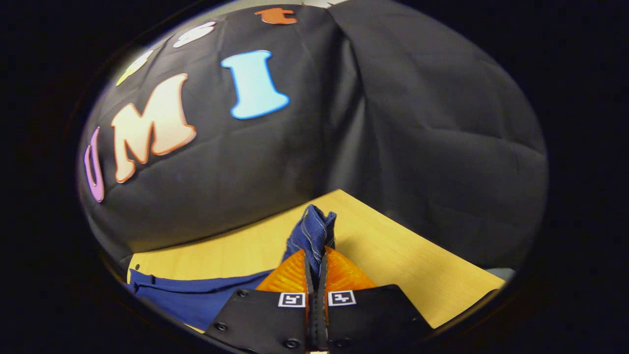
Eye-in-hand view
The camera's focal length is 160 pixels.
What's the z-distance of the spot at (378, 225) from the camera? 37.8 centimeters
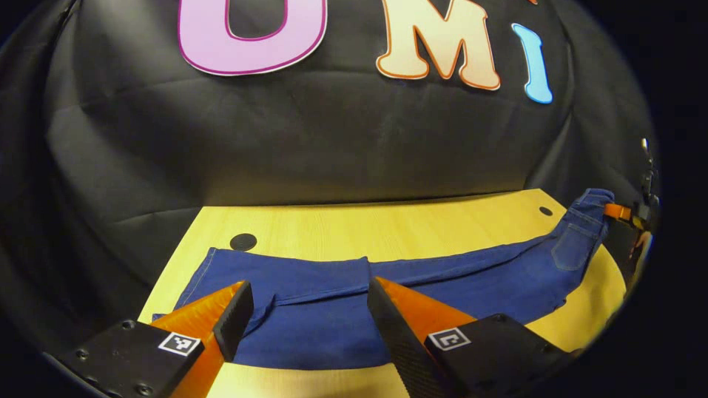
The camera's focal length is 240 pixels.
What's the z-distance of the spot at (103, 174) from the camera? 15.9 centimeters
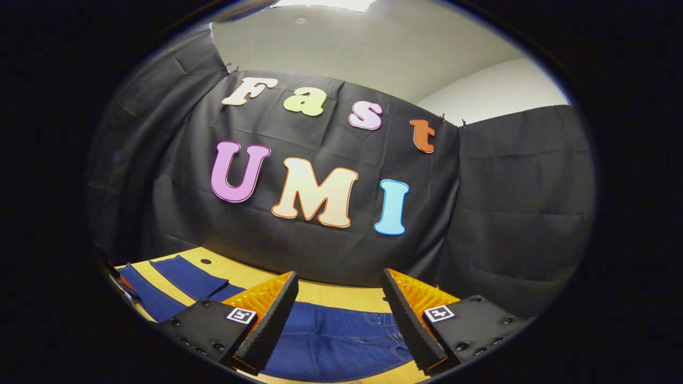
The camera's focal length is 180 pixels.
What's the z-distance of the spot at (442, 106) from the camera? 126.7 centimeters
